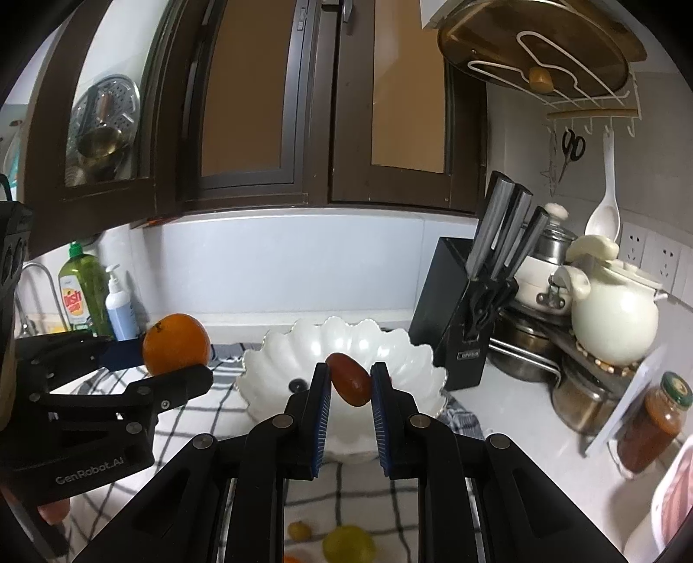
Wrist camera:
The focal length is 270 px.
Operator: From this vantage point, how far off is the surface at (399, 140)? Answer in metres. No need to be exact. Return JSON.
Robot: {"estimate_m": 0.48}
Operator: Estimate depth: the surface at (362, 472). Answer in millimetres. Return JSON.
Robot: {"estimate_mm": 264}
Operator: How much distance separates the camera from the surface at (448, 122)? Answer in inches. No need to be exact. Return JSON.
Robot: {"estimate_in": 19}
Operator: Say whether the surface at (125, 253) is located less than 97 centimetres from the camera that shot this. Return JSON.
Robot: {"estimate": true}
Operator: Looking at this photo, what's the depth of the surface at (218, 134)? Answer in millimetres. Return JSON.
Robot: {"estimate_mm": 479}
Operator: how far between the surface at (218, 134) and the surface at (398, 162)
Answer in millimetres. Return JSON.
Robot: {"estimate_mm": 418}
